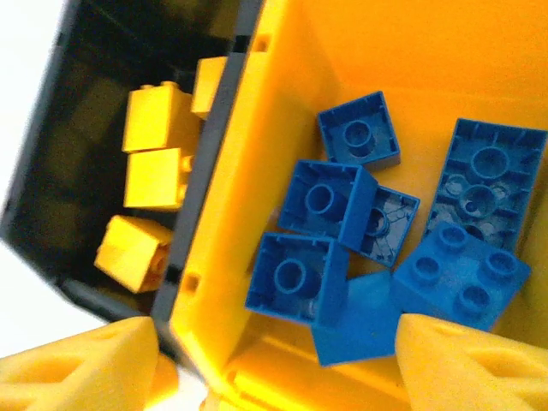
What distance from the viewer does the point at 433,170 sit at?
0.157m

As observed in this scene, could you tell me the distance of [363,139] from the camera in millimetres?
160

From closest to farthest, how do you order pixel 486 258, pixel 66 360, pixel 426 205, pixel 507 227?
pixel 66 360 < pixel 486 258 < pixel 507 227 < pixel 426 205

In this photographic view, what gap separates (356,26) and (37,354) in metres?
0.149

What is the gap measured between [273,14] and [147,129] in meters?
0.109

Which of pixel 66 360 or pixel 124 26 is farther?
pixel 124 26

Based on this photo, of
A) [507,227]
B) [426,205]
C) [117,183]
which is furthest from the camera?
[117,183]

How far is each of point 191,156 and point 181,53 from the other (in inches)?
2.80

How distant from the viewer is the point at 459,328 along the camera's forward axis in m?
0.079

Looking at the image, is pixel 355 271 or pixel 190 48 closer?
pixel 355 271

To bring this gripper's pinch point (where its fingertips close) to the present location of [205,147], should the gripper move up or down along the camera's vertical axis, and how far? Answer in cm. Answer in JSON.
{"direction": "up", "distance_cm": 5.7}

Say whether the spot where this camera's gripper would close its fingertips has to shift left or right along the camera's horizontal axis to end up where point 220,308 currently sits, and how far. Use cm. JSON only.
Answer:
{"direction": "left", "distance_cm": 2.1}

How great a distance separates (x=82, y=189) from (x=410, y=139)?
0.188 m

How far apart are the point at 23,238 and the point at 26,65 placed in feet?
0.757

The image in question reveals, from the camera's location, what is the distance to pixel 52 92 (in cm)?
17.3

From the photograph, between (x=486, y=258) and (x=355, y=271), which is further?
(x=355, y=271)

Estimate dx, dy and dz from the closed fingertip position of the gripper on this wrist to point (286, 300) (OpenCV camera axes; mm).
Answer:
(5, 2, 41)

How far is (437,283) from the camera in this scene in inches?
4.46

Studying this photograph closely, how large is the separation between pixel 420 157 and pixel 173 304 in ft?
0.422

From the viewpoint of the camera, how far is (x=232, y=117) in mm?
120

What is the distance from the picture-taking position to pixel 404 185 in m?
0.161

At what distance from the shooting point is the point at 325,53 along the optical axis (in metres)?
0.153

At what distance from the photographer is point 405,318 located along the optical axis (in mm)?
87

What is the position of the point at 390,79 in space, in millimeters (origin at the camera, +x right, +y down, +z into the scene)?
(59, -62, 163)

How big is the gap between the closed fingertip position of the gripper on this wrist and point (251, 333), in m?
0.070

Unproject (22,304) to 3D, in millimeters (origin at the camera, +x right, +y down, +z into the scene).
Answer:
(-204, 81, 274)

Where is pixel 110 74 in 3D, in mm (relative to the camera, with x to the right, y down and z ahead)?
(-94, -79, 198)
